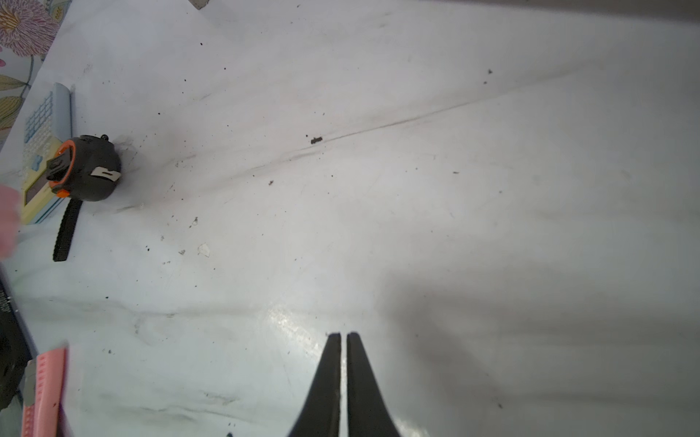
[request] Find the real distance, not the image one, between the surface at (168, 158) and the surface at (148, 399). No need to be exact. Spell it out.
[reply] one hundred seventy-seven millimetres
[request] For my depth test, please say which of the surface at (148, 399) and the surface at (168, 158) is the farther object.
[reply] the surface at (168, 158)
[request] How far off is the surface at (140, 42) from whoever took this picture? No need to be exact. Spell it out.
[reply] two hundred eighty-six millimetres
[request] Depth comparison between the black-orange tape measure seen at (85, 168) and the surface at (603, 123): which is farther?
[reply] the black-orange tape measure seen at (85, 168)
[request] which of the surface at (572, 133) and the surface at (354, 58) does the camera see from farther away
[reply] the surface at (354, 58)
